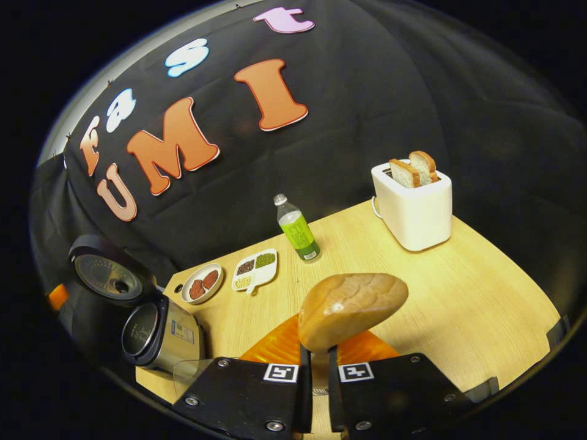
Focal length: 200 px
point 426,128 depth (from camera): 47.4 centimeters
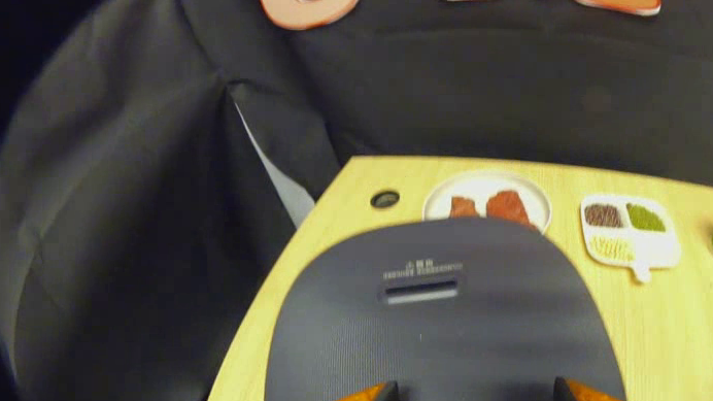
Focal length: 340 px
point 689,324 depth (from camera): 21.6 centimeters
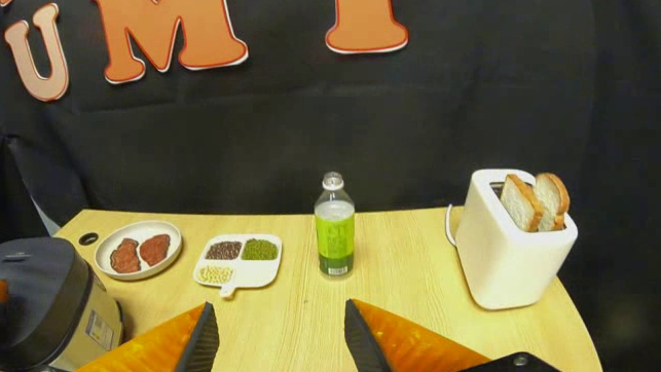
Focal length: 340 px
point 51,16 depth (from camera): 44.9 centimeters
